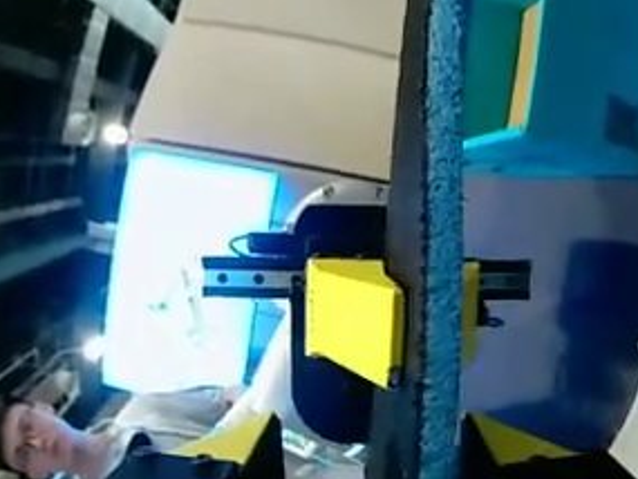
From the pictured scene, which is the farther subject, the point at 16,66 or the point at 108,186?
the point at 108,186

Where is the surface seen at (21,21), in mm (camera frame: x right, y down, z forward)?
(-3221, -2274, 3878)

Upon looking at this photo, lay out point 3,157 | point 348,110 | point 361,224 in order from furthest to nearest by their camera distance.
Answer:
point 3,157
point 348,110
point 361,224

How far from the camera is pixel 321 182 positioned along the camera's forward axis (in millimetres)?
1981

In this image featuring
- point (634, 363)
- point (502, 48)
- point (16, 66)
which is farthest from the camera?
point (16, 66)

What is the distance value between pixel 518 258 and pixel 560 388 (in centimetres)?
21.4

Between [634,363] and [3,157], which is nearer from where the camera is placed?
[634,363]

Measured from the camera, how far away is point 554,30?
332mm

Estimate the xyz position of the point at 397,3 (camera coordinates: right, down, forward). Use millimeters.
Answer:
(368, -1191, 2139)

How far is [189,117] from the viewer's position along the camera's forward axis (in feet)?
6.49

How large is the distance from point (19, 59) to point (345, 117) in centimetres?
421.7

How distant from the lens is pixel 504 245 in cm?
66.0

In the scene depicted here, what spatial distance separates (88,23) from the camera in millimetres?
4881

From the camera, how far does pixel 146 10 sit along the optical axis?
17.109 feet

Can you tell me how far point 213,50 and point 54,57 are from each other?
12.651 ft

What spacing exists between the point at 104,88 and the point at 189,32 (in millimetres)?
4277

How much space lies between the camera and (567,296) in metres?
0.47

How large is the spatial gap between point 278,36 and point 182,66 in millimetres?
483

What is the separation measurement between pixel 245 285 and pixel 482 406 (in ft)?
1.84

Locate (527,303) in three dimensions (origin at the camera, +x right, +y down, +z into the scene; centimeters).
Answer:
(26.6, 8.3, 56.0)

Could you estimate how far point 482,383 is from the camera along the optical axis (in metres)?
0.65

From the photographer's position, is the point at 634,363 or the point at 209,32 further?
the point at 209,32

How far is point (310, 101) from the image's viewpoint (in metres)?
2.07
